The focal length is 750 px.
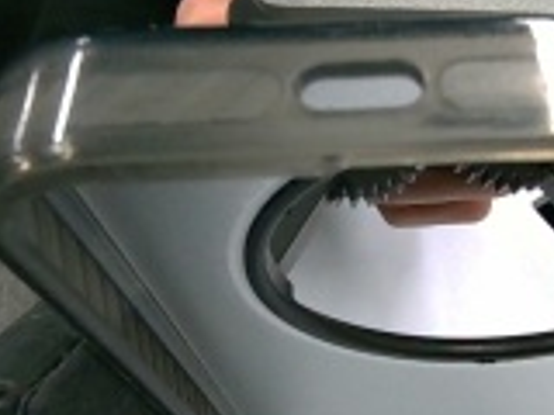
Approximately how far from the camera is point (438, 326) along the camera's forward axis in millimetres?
284

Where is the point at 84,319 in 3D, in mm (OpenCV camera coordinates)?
(-15, 9, 65)

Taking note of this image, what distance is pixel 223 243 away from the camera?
0.060m

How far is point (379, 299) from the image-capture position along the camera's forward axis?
299 millimetres

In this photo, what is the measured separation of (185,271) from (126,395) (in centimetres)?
2.8

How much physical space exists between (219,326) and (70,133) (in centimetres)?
3.0

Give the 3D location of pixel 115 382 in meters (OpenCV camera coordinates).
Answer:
(-0.017, 0.019, 0.084)

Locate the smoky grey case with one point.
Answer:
[528, 337]

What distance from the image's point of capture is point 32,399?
7.0cm

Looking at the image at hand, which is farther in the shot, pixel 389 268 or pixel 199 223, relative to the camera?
pixel 389 268

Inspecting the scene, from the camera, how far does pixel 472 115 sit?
4.3 centimetres

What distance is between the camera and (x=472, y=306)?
11.34 inches

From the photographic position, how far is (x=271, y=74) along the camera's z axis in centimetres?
4.7

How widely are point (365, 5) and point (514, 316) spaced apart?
8.67 inches

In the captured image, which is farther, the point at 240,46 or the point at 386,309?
the point at 386,309

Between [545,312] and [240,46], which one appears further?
[545,312]

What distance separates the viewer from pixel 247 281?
0.216ft
